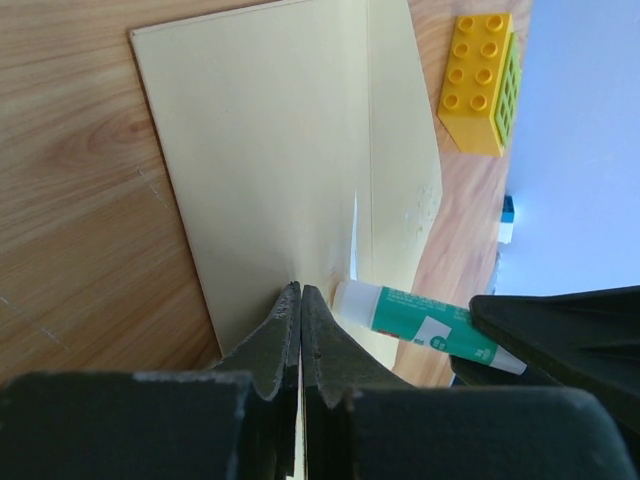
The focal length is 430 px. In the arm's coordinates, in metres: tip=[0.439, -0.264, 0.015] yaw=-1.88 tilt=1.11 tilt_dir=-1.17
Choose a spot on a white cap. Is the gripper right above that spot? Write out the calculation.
White cap: at (357, 295)
Spot straight below the gripper: (284, 290)
Gap right in the picture ≈ 0.034 m
Gap up in the picture ≈ -0.010 m
Picture right, in the arm's axes = (cos(yaw), sin(yaw)) = (cos(-1.88), sin(-1.88)) = (-0.304, -0.953)
Picture up, in the arm's axes = (-sin(yaw), cos(yaw)) = (0.953, -0.304)
Move = gap right · picture right + gap up · picture up = 0.034 · (-0.304, -0.953) + (-0.010) · (0.953, -0.304) = (-0.020, -0.029) m
New position = tip + move = (0.439, -0.264) + (-0.020, -0.029) = (0.419, -0.293) m
Distance to move = √((-0.020)² + (-0.029)²) = 0.035 m
Lined up (within 0.02 m)? 0.035 ≥ 0.02, so no
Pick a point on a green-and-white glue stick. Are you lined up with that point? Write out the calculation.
Green-and-white glue stick: at (398, 314)
Spot straight below the gripper: (284, 290)
Gap right in the picture ≈ 0.036 m
Gap up in the picture ≈ -0.015 m
Picture right, in the arm's axes = (cos(yaw), sin(yaw)) = (cos(-1.88), sin(-1.88)) = (-0.304, -0.953)
Picture up, in the arm's axes = (-sin(yaw), cos(yaw)) = (0.953, -0.304)
Move = gap right · picture right + gap up · picture up = 0.036 · (-0.304, -0.953) + (-0.015) · (0.953, -0.304) = (-0.025, -0.030) m
New position = tip + move = (0.439, -0.264) + (-0.025, -0.030) = (0.414, -0.294) m
Distance to move = √((-0.025)² + (-0.030)²) = 0.039 m
Lined up (within 0.02 m)? 0.039 ≥ 0.02, so no
